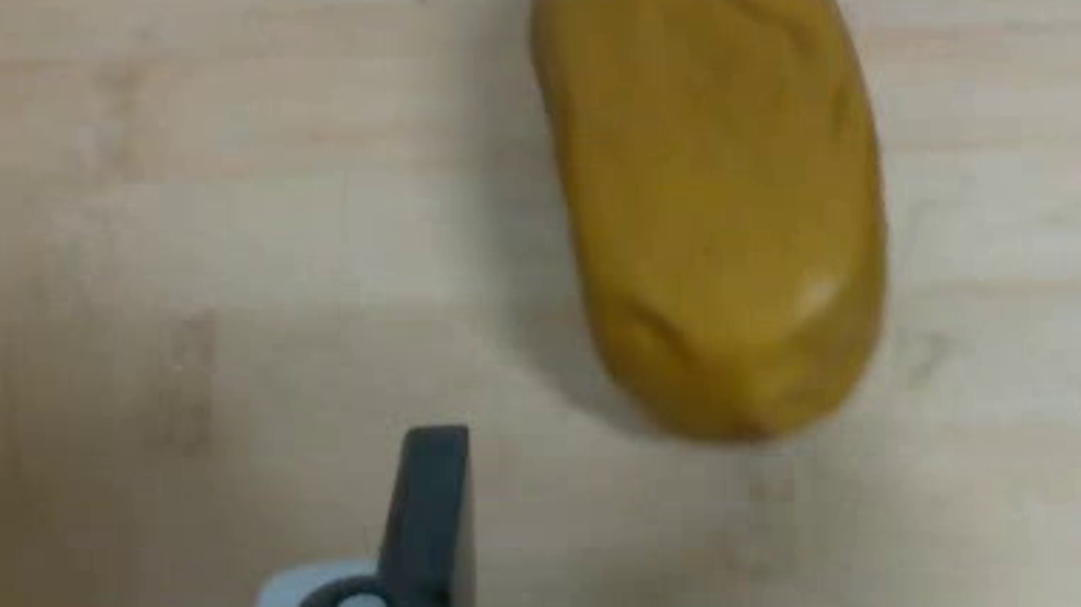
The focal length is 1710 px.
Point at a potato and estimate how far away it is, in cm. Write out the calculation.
Pixel: (710, 194)
Edges: (561, 185), (872, 120)
Span in pixels = √((872 - 561)² + (185 - 120)²) = 318 px
True span ≈ 4.7 cm
Depth = focal length × true span / span in pixels = 1710 × 4.7 / 318 = 25.3 cm
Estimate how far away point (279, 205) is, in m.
0.303
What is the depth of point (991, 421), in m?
0.290
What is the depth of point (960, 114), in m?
0.306
